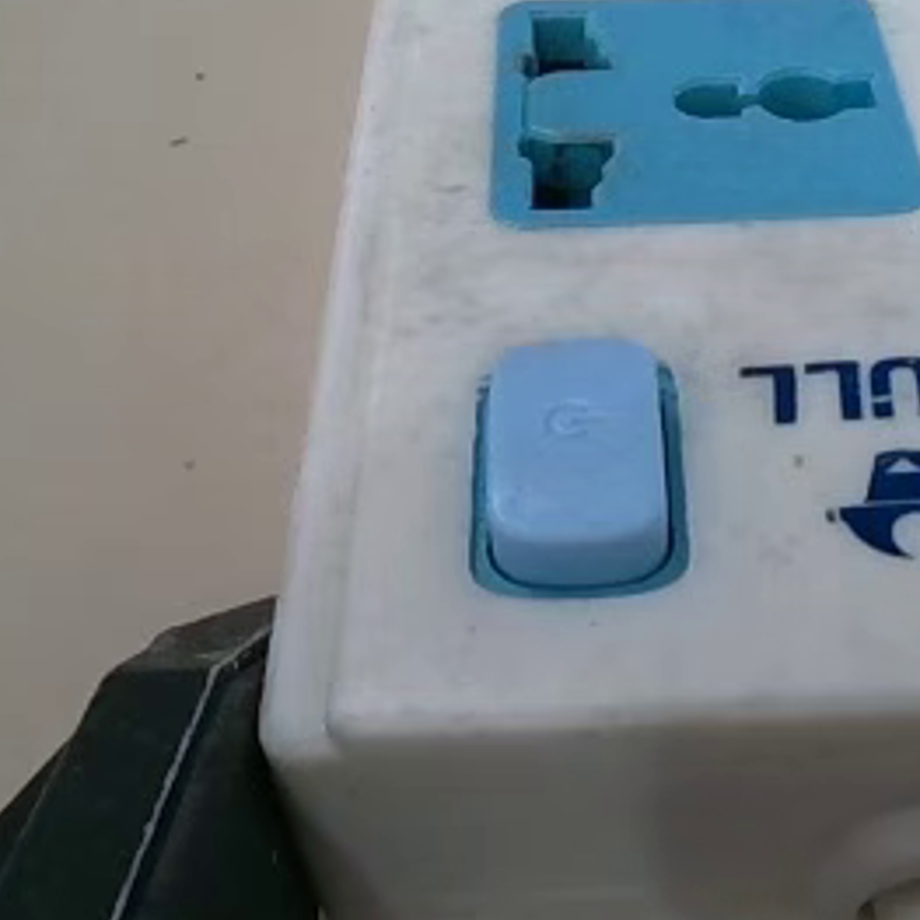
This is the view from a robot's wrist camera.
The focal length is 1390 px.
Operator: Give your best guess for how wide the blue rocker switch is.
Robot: 1.1 cm
